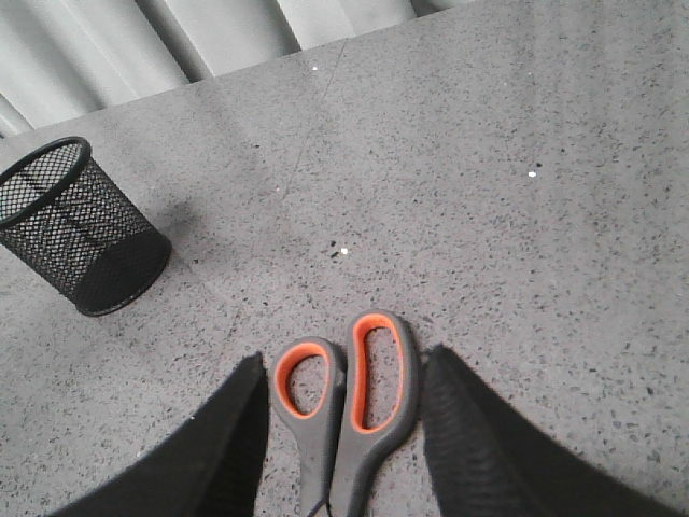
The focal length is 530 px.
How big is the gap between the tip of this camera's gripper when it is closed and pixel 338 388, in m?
0.139

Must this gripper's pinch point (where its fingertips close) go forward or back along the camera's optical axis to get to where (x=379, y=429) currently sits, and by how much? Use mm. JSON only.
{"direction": "forward", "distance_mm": 111}

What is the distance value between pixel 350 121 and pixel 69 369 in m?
0.277

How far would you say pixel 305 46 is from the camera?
1.930 feet

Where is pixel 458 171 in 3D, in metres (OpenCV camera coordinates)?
(0.071, -0.049, 0.342)

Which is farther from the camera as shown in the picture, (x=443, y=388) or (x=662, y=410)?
(x=662, y=410)

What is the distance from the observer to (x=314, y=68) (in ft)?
1.760

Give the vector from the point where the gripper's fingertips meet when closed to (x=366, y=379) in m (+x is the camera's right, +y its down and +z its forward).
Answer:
(0.008, 0.033, 0.143)

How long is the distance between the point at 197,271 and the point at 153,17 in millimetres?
380

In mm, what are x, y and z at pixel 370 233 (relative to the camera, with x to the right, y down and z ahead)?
(14, -9, 332)

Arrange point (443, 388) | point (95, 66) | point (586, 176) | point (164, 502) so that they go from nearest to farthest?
point (164, 502), point (443, 388), point (586, 176), point (95, 66)

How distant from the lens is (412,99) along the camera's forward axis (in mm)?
424

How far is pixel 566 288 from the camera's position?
0.827 ft

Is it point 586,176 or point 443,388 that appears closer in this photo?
point 443,388

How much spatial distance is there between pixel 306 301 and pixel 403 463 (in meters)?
0.117

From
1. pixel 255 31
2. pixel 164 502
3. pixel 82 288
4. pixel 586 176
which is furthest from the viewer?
pixel 255 31

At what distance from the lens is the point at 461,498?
86 mm

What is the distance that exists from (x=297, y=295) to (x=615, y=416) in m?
0.179

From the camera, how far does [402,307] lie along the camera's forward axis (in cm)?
28.2

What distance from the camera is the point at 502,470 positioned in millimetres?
69

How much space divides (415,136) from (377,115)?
53mm

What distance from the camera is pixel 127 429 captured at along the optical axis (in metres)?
0.295

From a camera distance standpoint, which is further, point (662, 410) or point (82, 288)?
point (82, 288)

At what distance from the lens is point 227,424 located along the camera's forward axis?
0.083 metres

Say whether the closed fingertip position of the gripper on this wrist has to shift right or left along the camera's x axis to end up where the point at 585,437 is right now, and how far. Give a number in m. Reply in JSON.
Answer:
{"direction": "right", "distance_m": 0.090}

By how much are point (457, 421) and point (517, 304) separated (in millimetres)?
181

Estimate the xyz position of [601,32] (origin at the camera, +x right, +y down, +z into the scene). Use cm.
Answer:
(18.4, -15.6, 38.8)
